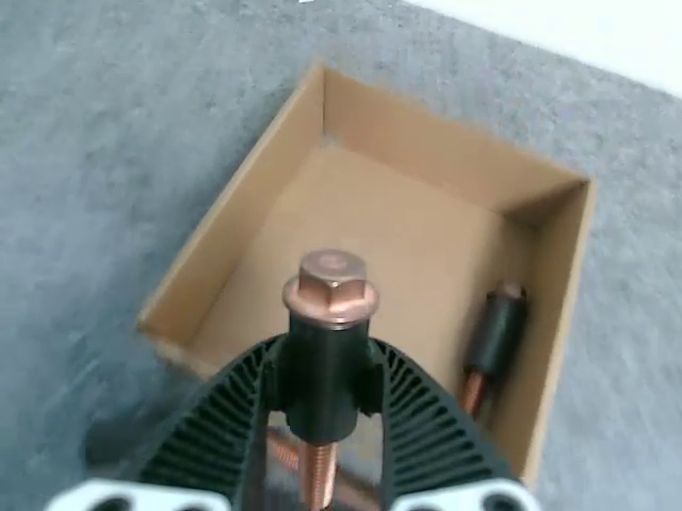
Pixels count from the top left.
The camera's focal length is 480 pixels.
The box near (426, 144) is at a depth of 10.4 inches.
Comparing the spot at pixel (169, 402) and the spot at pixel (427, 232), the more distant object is the spot at pixel (427, 232).
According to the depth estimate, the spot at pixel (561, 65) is 13.8 inches from the camera.
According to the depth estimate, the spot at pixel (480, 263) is 10.5 inches from the camera.
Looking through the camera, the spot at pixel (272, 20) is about 13.3 inches away.
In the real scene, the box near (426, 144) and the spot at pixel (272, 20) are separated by 6.3 inches, point to point.
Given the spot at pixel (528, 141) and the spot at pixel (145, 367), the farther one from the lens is the spot at pixel (528, 141).
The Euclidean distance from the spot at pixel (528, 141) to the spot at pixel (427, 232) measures 4.1 inches.
